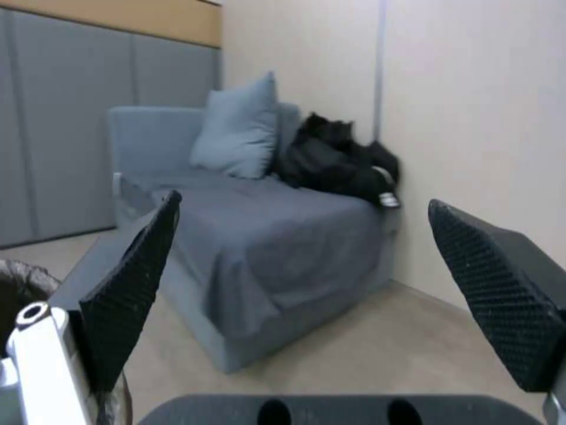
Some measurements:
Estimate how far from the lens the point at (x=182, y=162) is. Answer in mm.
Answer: 1537 millimetres
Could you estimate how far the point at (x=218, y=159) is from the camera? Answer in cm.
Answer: 134 centimetres
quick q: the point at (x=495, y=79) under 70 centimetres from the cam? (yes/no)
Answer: No
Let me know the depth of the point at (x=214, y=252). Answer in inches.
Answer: 25 inches
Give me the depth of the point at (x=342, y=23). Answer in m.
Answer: 1.20 metres
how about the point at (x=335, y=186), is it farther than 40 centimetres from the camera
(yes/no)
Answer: Yes
